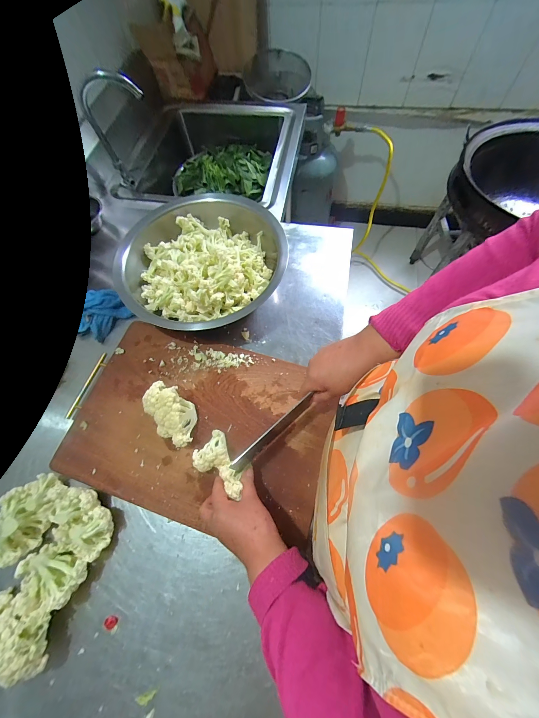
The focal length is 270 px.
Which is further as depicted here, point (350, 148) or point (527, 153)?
point (350, 148)

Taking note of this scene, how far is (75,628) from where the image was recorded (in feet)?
1.371

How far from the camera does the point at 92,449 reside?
0.497 metres

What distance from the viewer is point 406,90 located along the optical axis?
1191mm

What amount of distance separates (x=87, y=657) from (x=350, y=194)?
2.061m

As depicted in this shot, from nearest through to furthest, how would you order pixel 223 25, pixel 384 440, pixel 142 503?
pixel 384 440 < pixel 142 503 < pixel 223 25

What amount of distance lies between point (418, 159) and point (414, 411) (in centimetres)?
179.3

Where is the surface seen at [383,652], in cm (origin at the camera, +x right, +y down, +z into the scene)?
(6.1, 15.8, 14.6)

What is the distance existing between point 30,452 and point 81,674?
0.368 meters

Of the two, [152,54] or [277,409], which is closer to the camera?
[277,409]

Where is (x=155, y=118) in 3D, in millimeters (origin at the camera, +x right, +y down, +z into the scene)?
(-381, -806, 912)

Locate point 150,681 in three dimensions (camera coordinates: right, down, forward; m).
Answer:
(-0.172, 0.466, 0.392)

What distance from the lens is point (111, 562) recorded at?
45.3cm

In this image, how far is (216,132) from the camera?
0.967 metres

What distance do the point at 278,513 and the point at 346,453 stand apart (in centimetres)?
21.8

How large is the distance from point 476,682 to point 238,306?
1.813 feet

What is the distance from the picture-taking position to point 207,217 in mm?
661

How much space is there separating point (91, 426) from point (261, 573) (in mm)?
404

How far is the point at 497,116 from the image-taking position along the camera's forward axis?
50.46 inches

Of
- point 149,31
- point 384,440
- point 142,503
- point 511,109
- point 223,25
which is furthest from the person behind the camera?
point 511,109

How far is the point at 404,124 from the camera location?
129.7 cm

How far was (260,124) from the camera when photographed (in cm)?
94.4
